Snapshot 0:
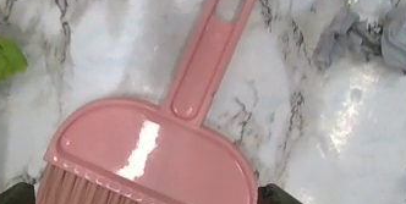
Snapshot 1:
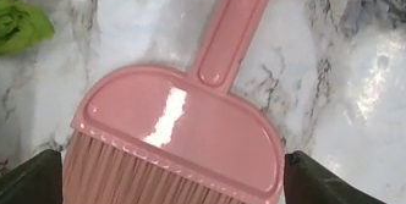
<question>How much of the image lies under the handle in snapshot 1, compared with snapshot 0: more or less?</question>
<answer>more</answer>
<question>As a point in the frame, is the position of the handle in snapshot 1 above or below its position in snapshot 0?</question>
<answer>above</answer>
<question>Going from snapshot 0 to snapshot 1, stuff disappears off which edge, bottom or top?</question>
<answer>top</answer>
